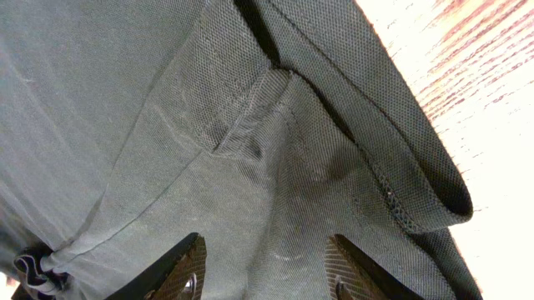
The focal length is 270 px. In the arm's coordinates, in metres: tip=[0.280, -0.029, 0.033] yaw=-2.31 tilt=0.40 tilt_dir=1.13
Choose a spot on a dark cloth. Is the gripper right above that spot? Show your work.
Dark cloth: at (214, 117)
Spot straight below the gripper: (296, 182)
Error right in the image ≈ -0.041 m
Error up in the image ≈ 0.027 m
Image right, in the arm's axes = (cos(yaw), sin(yaw)) = (cos(-2.31), sin(-2.31)) = (-0.674, -0.739)
Image up, in the arm's axes = (-sin(yaw), cos(yaw)) = (0.739, -0.674)
Move = error right * image right + error up * image up = -0.041 * (-0.674, -0.739) + 0.027 * (0.739, -0.674) = (0.048, 0.012) m
New position = tip + move = (0.280, -0.029) + (0.048, 0.012) = (0.328, -0.017) m
Distance to move = sqrt(0.048^2 + 0.012^2) = 0.049 m
Lined up (within 0.02 m)? 0.049 >= 0.02, so no
